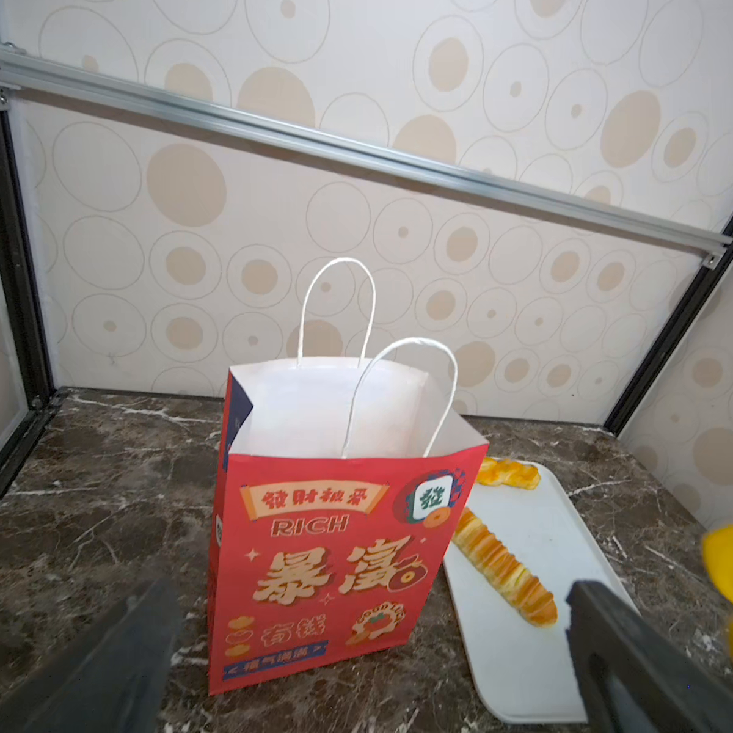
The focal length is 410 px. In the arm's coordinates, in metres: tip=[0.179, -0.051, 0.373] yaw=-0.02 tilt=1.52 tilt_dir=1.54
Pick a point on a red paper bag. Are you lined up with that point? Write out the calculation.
Red paper bag: at (349, 462)
Going straight down, the gripper lands: below the picture
Gap right in the picture ~ 0.009 m
Gap up in the picture ~ 0.160 m
Picture right, in the arm's axes = (cos(yaw), sin(yaw)) = (cos(-0.02), sin(-0.02)) = (1.000, -0.020)
Picture up, in the arm's axes = (-sin(yaw), cos(yaw)) = (0.020, 1.000)
Move = gap right * picture right + gap up * picture up = 0.009 * (1.000, -0.020) + 0.160 * (0.020, 1.000) = (0.012, 0.160) m
Goal = tip + move = (0.179, -0.051) + (0.012, 0.160) = (0.191, 0.109) m
Distance to move = sqrt(0.012**2 + 0.160**2) = 0.160 m
Lined up (within 0.02 m)? 0.160 >= 0.02, so no
